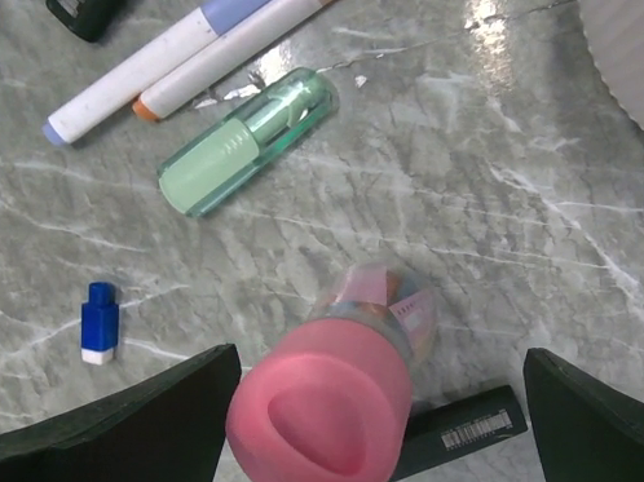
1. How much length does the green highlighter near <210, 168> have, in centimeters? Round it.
9 centimeters
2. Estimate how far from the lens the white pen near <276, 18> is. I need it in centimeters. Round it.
20 centimeters
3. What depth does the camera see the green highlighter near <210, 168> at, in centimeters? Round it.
22 centimeters
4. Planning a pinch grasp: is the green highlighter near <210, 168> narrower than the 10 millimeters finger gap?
nope
